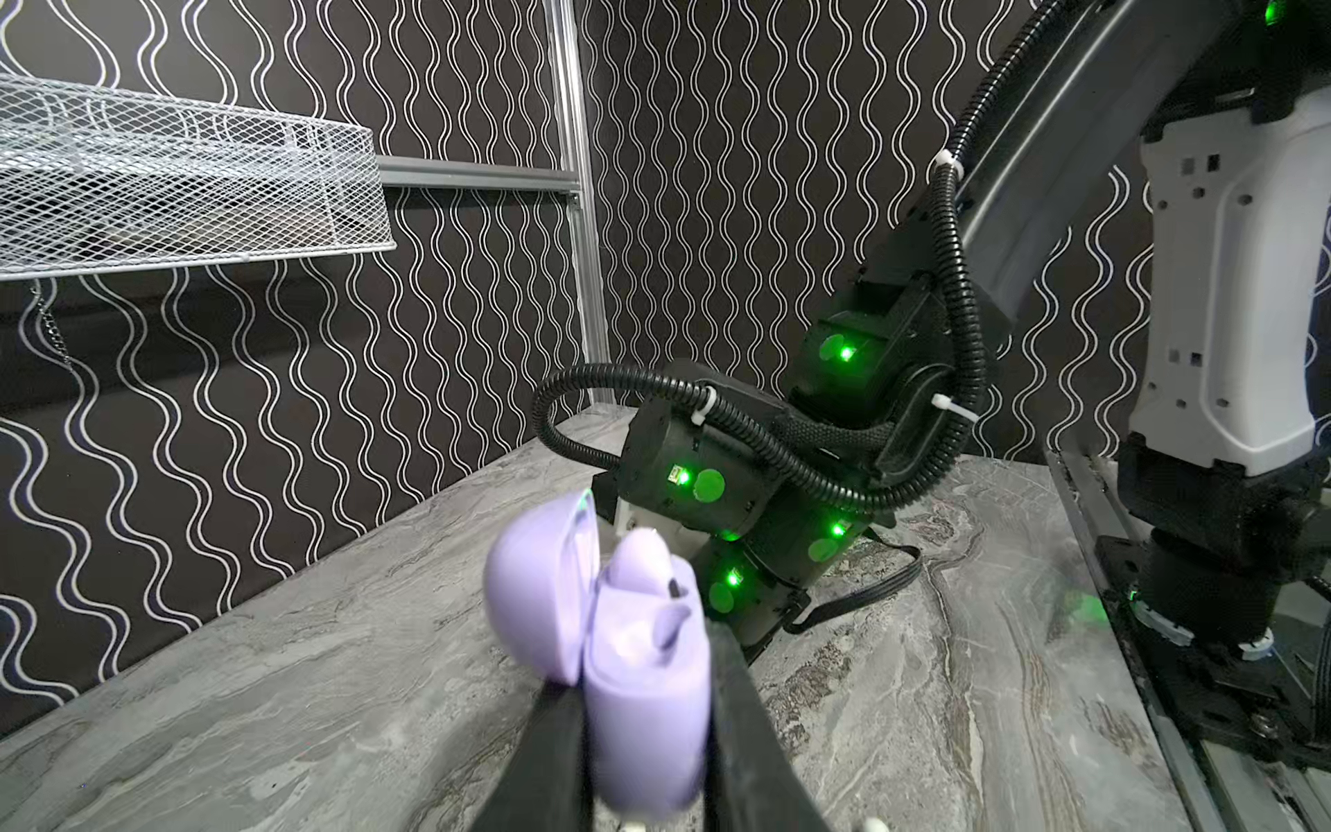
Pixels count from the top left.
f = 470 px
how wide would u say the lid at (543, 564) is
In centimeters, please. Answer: Roughly 1.8 centimeters.
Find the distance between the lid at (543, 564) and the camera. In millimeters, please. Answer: The depth is 73 millimeters.
